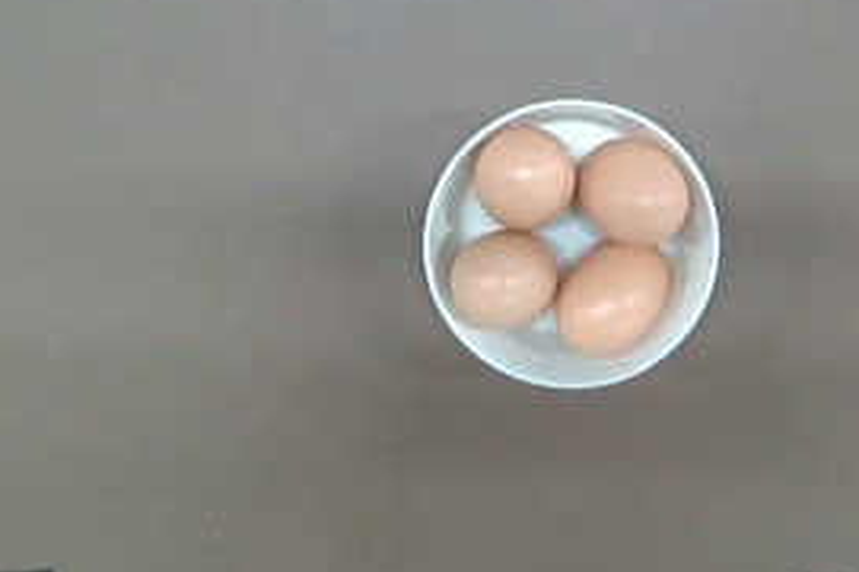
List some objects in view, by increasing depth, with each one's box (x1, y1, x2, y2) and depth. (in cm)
- brown egg: [474, 127, 576, 229], 48.6 cm
- brown egg: [579, 137, 690, 245], 49.1 cm
- brown egg: [449, 232, 557, 330], 49.5 cm
- brown egg: [557, 242, 671, 356], 49.6 cm
- white bowl: [423, 99, 719, 391], 51.0 cm

